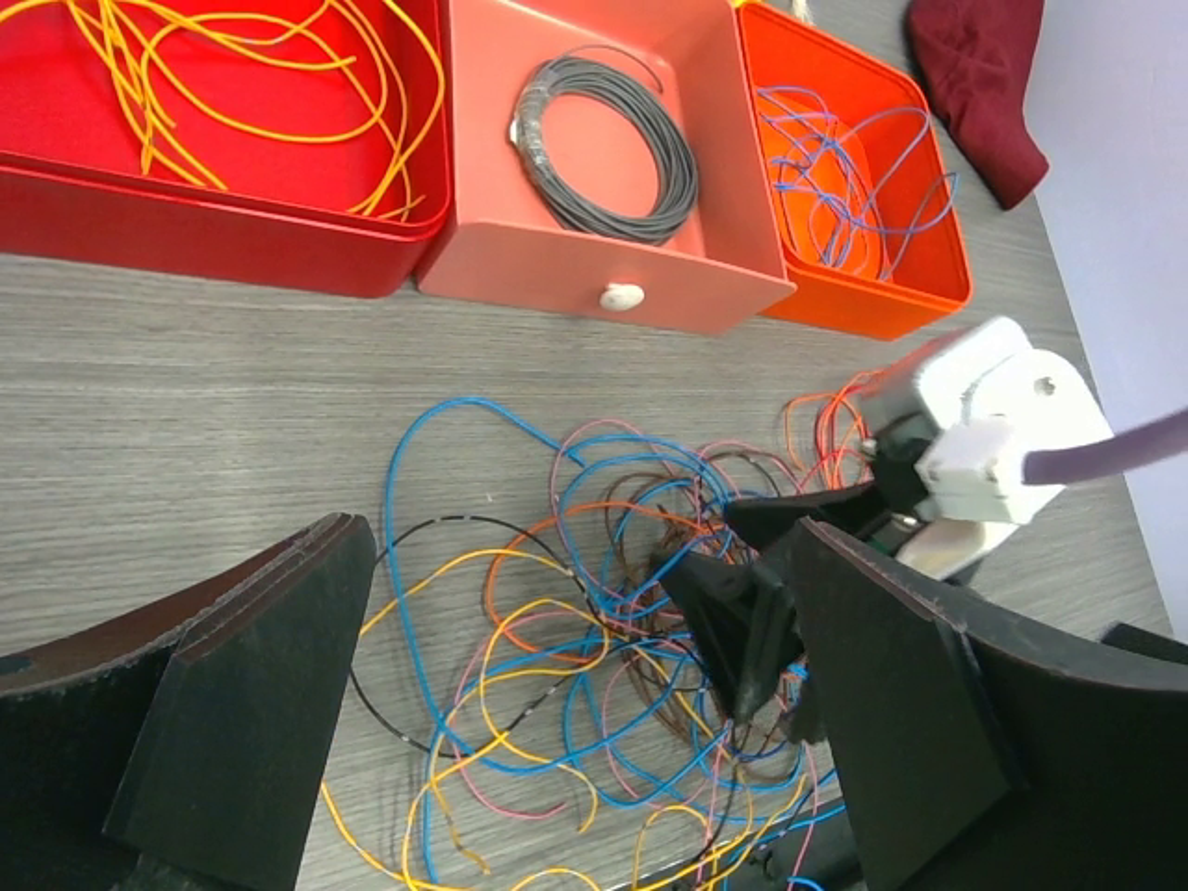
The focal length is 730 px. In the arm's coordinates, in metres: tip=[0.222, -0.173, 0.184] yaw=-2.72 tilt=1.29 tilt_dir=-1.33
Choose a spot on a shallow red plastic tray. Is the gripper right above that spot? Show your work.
Shallow red plastic tray: at (77, 195)
Where the gripper would land: (359, 627)
Error right in the picture: about -0.117 m
Error up in the picture: about 0.124 m
Picture right, in the arm's axes = (cos(yaw), sin(yaw)) = (cos(-2.72), sin(-2.72)) = (-0.912, -0.409)
Picture up, in the arm's axes = (-sin(yaw), cos(yaw)) = (0.409, -0.912)
Move = error right * picture right + error up * picture up = -0.117 * (-0.912, -0.409) + 0.124 * (0.409, -0.912) = (0.157, -0.065) m
Goal = tip + move = (0.222, -0.173) + (0.157, -0.065) = (0.379, -0.238) m
Length of the move = sqrt(0.157^2 + (-0.065)^2) = 0.170 m
Lined up (within 0.02 m)? 0.170 >= 0.02, so no
